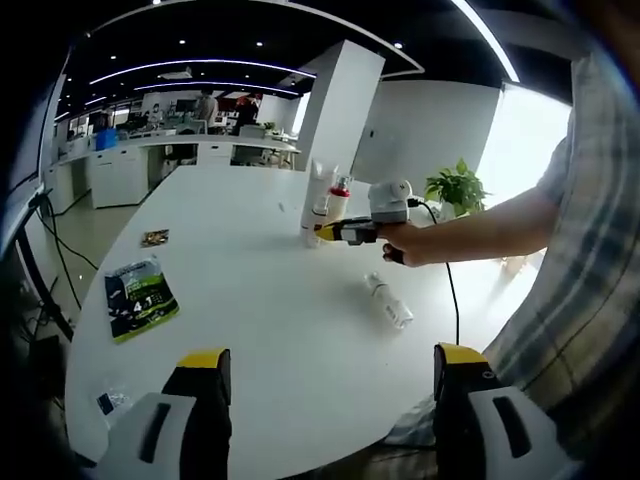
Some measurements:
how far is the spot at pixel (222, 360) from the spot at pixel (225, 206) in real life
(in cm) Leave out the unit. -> 52.8
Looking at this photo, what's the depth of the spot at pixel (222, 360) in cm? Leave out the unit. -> 8.5
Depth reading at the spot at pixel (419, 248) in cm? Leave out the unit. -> 31.3
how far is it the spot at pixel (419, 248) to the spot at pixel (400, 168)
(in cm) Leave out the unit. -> 299.7
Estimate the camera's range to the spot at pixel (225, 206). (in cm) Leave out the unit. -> 52.3
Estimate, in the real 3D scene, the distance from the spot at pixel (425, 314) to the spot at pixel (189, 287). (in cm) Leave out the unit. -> 40.9
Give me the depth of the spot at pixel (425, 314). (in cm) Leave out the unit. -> 36.0
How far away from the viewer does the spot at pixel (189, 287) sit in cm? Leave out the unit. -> 26.6
